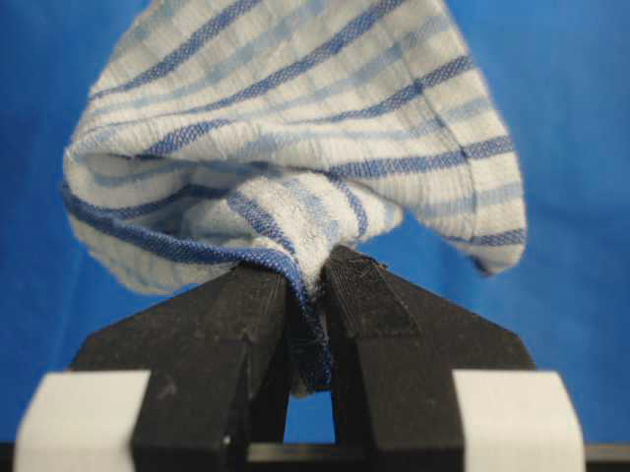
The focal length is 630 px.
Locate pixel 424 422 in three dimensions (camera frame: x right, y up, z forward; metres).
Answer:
(0.014, -0.022, 0.074)

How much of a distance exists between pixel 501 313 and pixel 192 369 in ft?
1.475

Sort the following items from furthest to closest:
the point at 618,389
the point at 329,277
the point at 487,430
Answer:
the point at 618,389, the point at 329,277, the point at 487,430

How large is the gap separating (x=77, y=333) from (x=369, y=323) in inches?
17.03

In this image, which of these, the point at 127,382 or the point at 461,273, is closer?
the point at 127,382

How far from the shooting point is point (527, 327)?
19.57 inches

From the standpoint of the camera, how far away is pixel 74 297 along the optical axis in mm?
494

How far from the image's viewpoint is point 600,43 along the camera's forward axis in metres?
0.572

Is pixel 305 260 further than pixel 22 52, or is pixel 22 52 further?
pixel 22 52

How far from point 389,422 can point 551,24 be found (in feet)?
1.934

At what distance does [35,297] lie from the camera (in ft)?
1.624

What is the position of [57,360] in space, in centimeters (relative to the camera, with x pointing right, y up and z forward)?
(-18.8, -9.8, 47.6)

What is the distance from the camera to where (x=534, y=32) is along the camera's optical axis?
1.885ft

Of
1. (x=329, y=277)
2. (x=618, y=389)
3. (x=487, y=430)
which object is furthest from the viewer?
(x=618, y=389)

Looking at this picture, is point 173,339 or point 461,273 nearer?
point 173,339

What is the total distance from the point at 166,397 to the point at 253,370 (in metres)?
0.018

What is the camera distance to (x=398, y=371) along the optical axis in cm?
8.6

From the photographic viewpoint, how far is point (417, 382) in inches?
3.24

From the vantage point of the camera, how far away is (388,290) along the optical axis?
0.114 m

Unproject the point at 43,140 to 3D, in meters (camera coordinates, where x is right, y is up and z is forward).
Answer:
(-0.223, 0.079, 0.537)

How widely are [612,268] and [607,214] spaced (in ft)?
0.153

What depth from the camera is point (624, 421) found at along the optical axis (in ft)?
1.566

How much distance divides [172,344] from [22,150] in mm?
503
